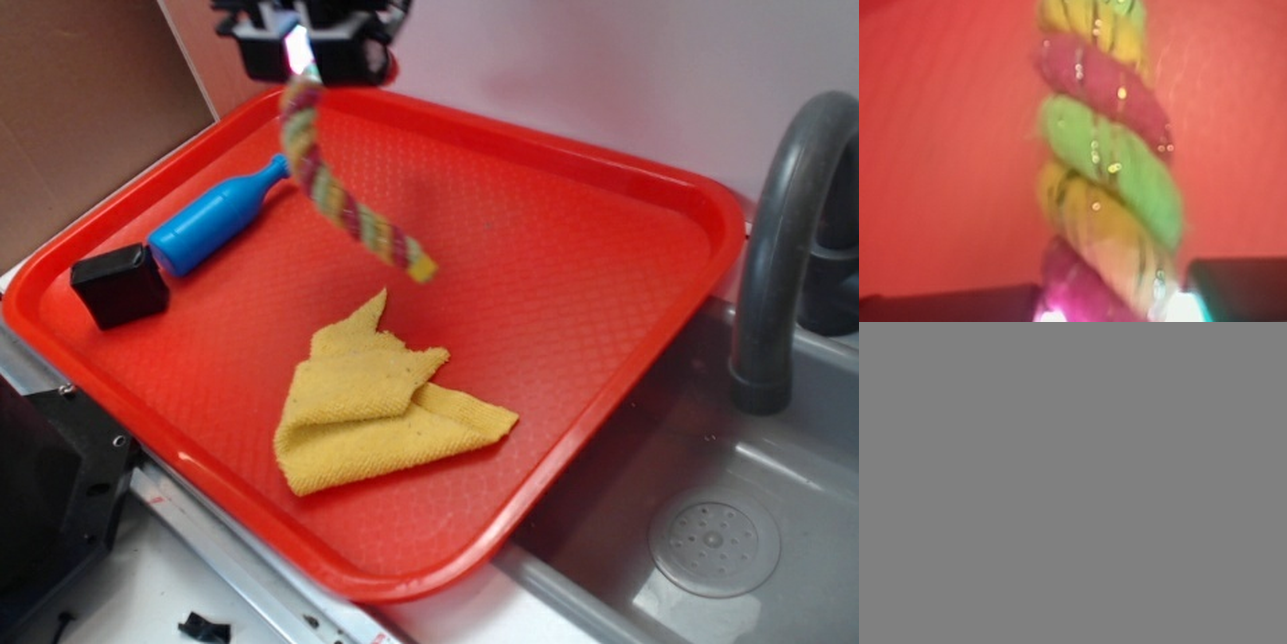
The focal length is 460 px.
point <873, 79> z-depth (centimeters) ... 18.2
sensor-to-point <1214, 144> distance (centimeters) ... 18.1
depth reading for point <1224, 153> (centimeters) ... 18.1
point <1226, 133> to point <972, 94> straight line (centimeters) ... 10.1
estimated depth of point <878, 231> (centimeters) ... 18.6
